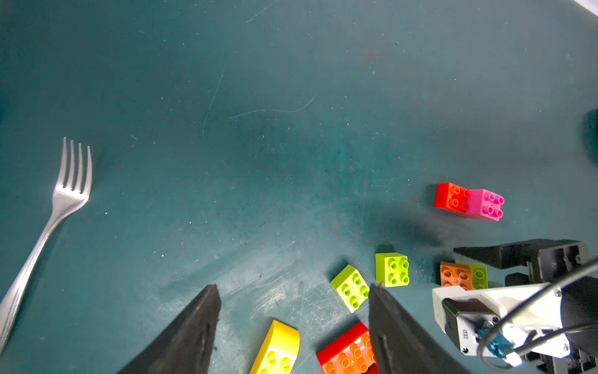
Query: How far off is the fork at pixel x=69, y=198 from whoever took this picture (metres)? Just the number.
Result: 0.188
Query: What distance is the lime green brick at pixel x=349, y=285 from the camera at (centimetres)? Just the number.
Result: 23.4
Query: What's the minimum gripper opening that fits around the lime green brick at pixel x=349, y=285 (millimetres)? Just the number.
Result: 32
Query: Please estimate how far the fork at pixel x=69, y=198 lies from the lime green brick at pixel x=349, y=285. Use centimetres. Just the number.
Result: 28.4
